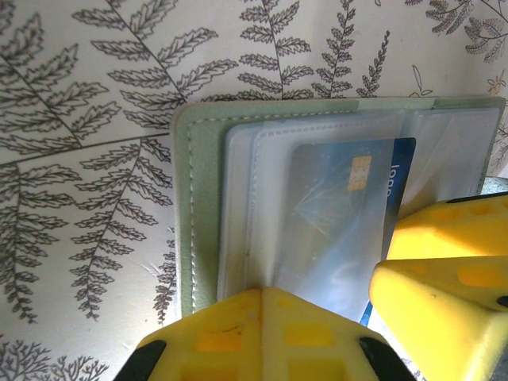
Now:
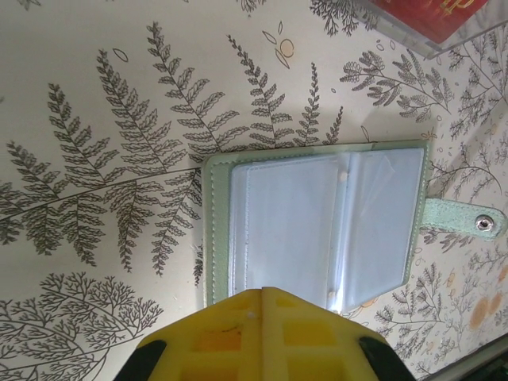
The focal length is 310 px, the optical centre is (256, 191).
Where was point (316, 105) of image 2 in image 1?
[349, 26]
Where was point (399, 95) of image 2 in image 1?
[469, 17]
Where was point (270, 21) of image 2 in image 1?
out of view
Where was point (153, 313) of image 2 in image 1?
[90, 374]
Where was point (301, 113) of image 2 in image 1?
[325, 40]
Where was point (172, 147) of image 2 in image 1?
[88, 97]
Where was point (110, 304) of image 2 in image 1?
[4, 377]
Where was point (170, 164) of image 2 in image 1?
[87, 131]
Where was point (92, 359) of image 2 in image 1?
out of view
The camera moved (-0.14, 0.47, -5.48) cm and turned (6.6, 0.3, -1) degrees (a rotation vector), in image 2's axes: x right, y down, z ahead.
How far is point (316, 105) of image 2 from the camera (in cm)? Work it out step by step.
Same point in image 1: (349, 26)
Lens distortion: small
With the camera's turn undone = (349, 26) rotated by (-6.6, -0.3, 1) degrees = (345, 71)
Shift in y = 71 − 105 = -34 px
Pixels from centre = 71 − 191 = -120 px
Depth = (focal length × move down − pixels from centre × move ahead) / shift = (310 × 0.47 − (-120) × (-5.48)) / (-34) = (145.7 − 657.6) / (-34) = -511.9 / (-34) = 15.1 cm
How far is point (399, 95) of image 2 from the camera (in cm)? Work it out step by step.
Same point in image 1: (469, 17)
Lens distortion: small
With the camera's turn undone = (469, 17) rotated by (-6.6, -0.3, 1) degrees = (458, 65)
Shift in x = 458 − 399 = 59 px
Pixels from centre = 458 − 256 = 202 px
Depth = (focal length × move right − pixels from centre × move ahead) / shift = (310 × (-0.14) − 202 × (-5.48)) / 59 = (-43.4 − (-1106.96)) / 59 = 1063.56 / 59 = 18.0 cm
